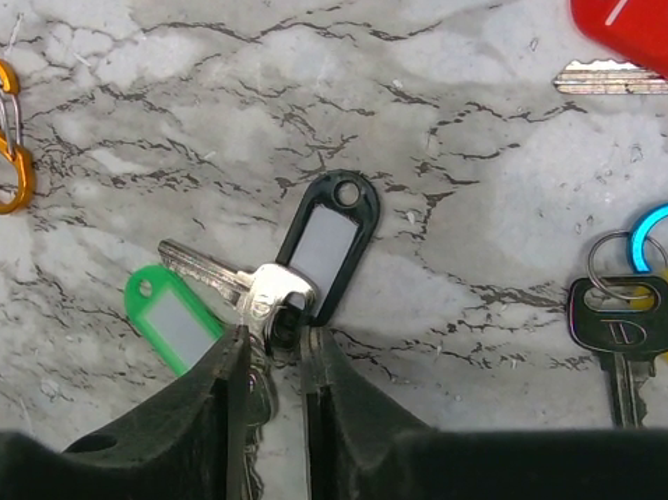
1. If this photo were printed on thin paper and viewed from the front, which side would the green-tagged key at pixel (172, 317) be on, left or right?
Left
2. Would the green-tagged key at pixel (172, 317) sit on the left once the photo is rotated through 180 degrees?
No
